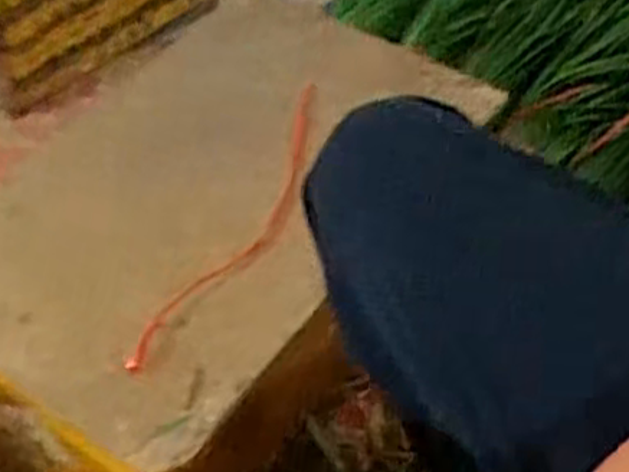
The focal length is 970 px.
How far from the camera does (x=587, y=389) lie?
1.856 ft

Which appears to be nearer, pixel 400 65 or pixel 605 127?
pixel 400 65

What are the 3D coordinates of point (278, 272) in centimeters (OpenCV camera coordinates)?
(-2.8, 2.8, 74.1)

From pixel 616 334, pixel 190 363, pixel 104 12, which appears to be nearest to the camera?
pixel 616 334

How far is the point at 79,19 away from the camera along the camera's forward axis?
1.257 m

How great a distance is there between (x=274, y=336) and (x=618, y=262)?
0.817 ft

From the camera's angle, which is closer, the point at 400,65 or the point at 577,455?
the point at 577,455

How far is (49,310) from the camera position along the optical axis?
27.85 inches

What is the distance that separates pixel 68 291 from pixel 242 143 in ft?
0.689

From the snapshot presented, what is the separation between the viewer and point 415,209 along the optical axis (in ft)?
1.892

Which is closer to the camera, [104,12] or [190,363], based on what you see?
[190,363]

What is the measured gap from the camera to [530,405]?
1.895ft

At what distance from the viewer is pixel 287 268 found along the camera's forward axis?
2.438ft

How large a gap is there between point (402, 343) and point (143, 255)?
256 mm

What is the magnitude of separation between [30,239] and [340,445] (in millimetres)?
372

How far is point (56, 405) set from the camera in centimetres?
67.2

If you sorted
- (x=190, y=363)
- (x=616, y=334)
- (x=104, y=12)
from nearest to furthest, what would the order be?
(x=616, y=334), (x=190, y=363), (x=104, y=12)

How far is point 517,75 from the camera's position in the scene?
3.682 ft

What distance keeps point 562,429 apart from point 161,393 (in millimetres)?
269

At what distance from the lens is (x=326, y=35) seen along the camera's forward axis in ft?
2.870

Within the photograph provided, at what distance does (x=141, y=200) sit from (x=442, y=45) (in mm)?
529

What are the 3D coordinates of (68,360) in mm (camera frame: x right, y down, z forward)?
(-176, 89, 683)

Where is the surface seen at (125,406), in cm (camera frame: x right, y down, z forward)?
(-13.2, 11.9, 67.0)
